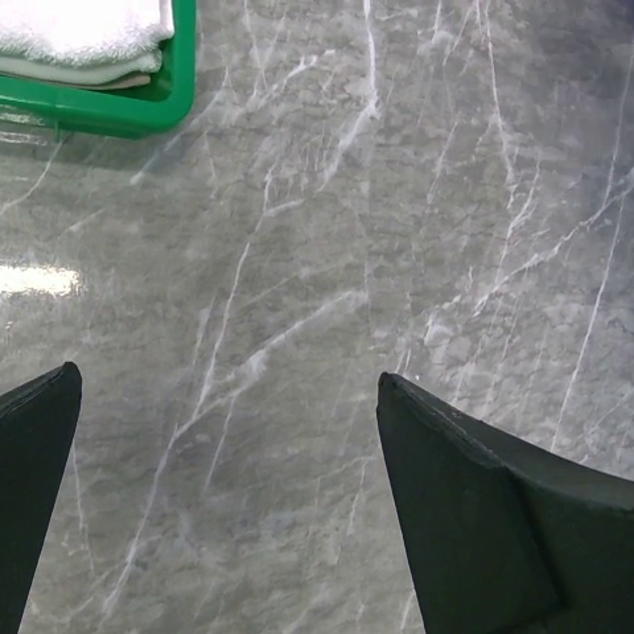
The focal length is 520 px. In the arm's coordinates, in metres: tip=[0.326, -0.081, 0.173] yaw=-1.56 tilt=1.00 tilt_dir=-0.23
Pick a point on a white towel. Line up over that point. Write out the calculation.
White towel: pixel (27, 32)
Spot straight below the gripper: (142, 370)
Gap right in the image ≈ -0.066 m
Gap up in the image ≈ 0.155 m
Image right, in the arm's axes = (cos(yaw), sin(yaw)) = (cos(-1.56), sin(-1.56)) = (0.011, -1.000)
Image up, in the arm's axes = (-sin(yaw), cos(yaw)) = (1.000, 0.011)
Move = gap right × image right + gap up × image up = -0.066 × (0.011, -1.000) + 0.155 × (1.000, 0.011) = (0.154, 0.068) m
Goal = tip + move = (0.326, -0.081) + (0.154, 0.068) = (0.480, -0.013) m
Distance to move = √(0.154² + 0.068²) = 0.168 m
Lined up already (within 0.02 m)? 0.168 ≥ 0.02, so no
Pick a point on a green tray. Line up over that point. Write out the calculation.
Green tray: pixel (93, 111)
Spot straight below the gripper: (142, 370)
Gap right in the image ≈ -0.037 m
Gap up in the image ≈ 0.120 m
Image right, in the arm's axes = (cos(yaw), sin(yaw)) = (cos(-1.56), sin(-1.56)) = (0.011, -1.000)
Image up, in the arm's axes = (-sin(yaw), cos(yaw)) = (1.000, 0.011)
Move = gap right × image right + gap up × image up = -0.037 × (0.011, -1.000) + 0.120 × (1.000, 0.011) = (0.120, 0.038) m
Goal = tip + move = (0.326, -0.081) + (0.120, 0.038) = (0.446, -0.043) m
Distance to move = √(0.120² + 0.038²) = 0.126 m
Lined up already (within 0.02 m)? 0.126 ≥ 0.02, so no
